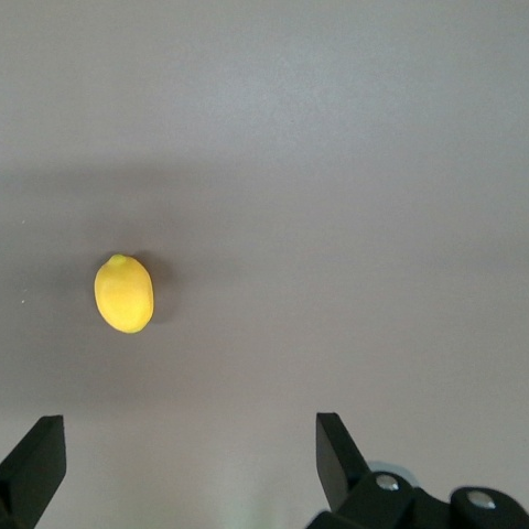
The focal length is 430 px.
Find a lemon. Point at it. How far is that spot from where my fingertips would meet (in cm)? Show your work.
Where the fingertips would meet: at (190, 421), depth ≈ 16.4 cm
Lemon: at (125, 292), depth ≈ 45.4 cm
Forward = object depth - fingertip depth = 45.4 - 16.4 = 29.0 cm
Right of the fingertips ≈ -8.9 cm
Down from the fingertips ≈ -3.2 cm
Straight-line distance = √(forward² + right² + down²) = √(29.0² + (-8.9)² + (-3.2)²) = 30.5 cm
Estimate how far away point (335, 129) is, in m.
0.455
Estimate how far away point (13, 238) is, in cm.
48.7
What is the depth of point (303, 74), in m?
0.438
